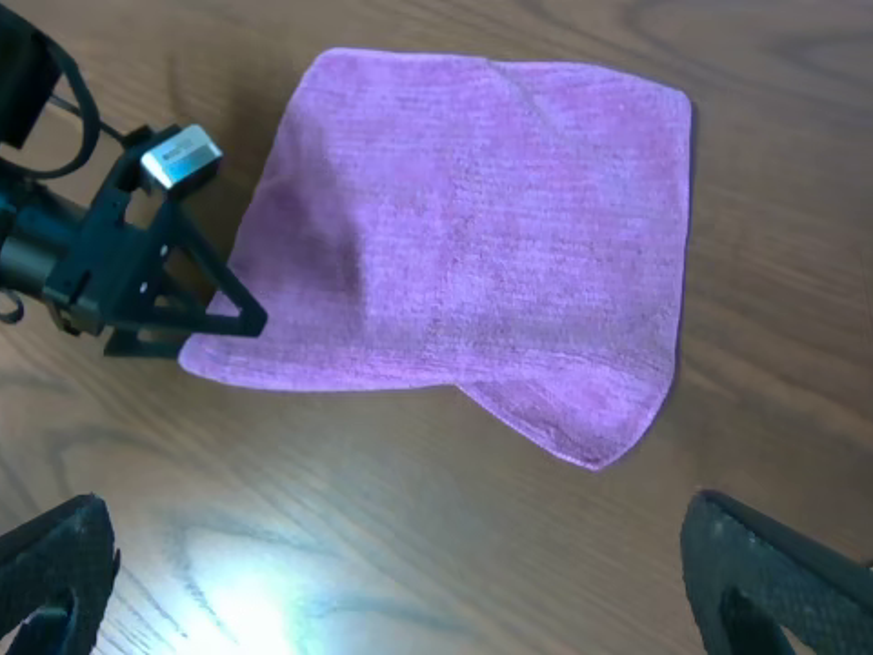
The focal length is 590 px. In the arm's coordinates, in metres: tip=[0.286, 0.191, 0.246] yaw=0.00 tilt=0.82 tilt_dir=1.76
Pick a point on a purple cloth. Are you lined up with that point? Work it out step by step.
Purple cloth: at (461, 248)
Going straight down, the gripper lands at: (483, 553)
Error right in the picture ≈ -0.005 m
Error up in the picture ≈ 0.189 m
Picture right, in the arm's axes = (cos(yaw), sin(yaw)) = (cos(0.00), sin(0.00)) = (1.000, 0.000)
Picture up, in the arm's axes = (-sin(yaw), cos(yaw)) = (0.000, 1.000)
Move = error right × picture right + error up × picture up = -0.005 × (1.000, 0.000) + 0.189 × (0.000, 1.000) = (-0.005, 0.189) m
Target = tip + move = (0.286, 0.191) + (-0.005, 0.189) = (0.281, 0.380) m
Length of the move = √((-0.005)² + 0.189²) = 0.189 m
Lined up (within 0.02 m)? 0.189 ≥ 0.02, so no
